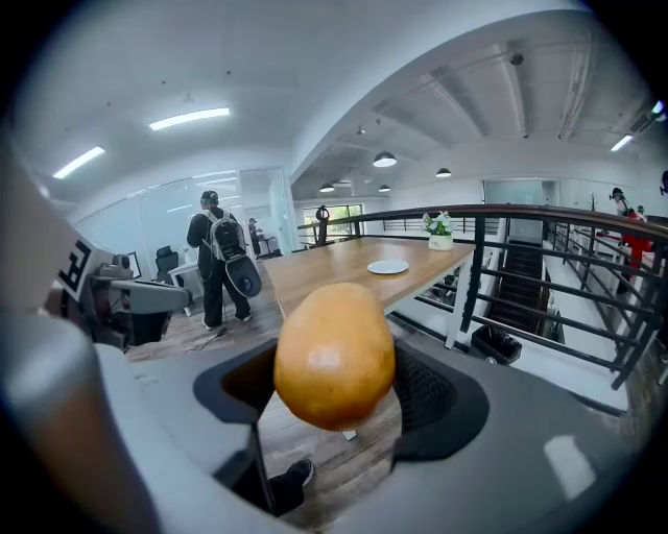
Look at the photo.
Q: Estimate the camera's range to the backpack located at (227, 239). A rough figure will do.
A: 1.3 m
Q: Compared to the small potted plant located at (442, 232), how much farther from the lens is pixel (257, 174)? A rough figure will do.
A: 2.4 m
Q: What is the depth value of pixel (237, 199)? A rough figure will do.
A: 2.9 m
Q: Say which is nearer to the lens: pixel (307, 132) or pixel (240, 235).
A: pixel (240, 235)
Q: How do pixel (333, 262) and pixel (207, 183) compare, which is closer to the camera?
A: pixel (333, 262)
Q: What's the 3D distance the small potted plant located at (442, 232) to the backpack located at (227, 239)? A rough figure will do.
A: 1.7 m
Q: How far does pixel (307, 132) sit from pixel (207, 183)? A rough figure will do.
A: 2.3 m
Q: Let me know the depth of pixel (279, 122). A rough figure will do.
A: 2.8 m
